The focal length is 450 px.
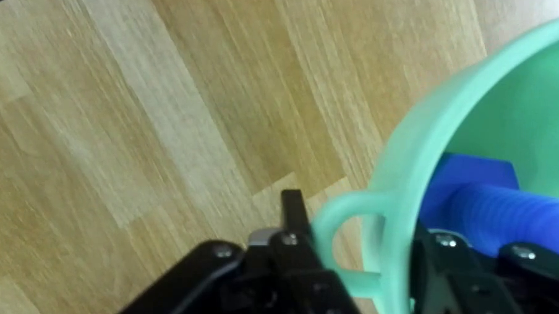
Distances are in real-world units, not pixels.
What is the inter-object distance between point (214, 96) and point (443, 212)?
123 mm

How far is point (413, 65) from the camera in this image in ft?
0.871

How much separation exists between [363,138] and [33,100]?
0.573 feet

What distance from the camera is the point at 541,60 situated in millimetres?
191

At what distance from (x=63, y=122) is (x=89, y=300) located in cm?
9.6

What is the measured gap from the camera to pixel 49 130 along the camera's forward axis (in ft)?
0.696

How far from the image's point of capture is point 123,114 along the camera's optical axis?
0.221 metres

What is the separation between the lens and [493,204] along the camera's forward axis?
16.8cm

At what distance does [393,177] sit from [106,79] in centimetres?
14.4

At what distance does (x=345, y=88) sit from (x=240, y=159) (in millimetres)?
71

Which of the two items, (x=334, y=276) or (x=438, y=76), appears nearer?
(x=334, y=276)

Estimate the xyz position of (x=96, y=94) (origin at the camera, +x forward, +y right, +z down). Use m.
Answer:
(0.215, -0.088, -0.030)

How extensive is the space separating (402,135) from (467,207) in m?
0.043

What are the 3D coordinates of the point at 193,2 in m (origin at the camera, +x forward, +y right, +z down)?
(0.219, -0.042, -0.075)

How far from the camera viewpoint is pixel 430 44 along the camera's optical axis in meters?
0.265

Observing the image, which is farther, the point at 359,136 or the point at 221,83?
the point at 359,136

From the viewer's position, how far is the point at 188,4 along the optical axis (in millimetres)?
219

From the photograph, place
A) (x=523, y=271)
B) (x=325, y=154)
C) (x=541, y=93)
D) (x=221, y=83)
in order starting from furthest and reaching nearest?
(x=325, y=154)
(x=221, y=83)
(x=541, y=93)
(x=523, y=271)

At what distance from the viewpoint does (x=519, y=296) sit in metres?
0.118

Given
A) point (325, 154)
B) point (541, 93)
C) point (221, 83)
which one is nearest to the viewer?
point (541, 93)

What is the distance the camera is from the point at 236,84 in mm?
235

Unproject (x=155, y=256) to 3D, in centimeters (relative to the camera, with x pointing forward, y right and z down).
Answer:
(24.3, -6.8, 5.4)

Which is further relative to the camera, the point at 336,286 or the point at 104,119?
the point at 104,119
